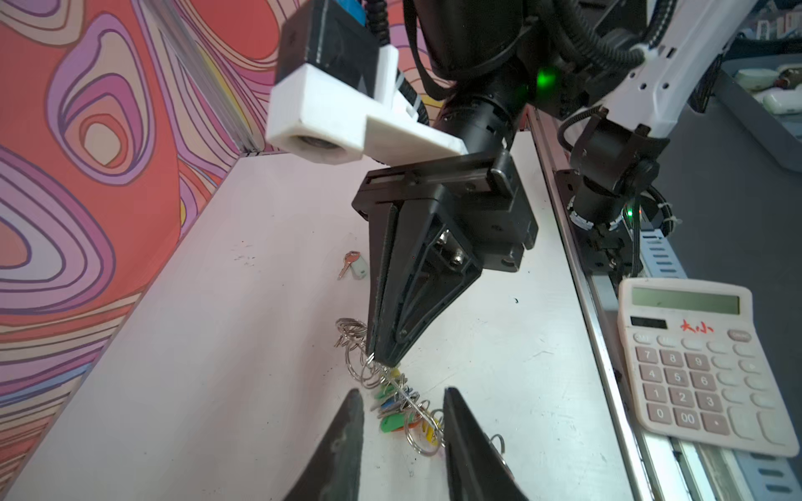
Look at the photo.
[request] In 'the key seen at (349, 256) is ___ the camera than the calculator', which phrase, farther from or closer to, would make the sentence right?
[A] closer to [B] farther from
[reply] B
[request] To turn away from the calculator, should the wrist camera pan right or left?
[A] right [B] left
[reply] B
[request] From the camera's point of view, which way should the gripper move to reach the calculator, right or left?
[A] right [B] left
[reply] A
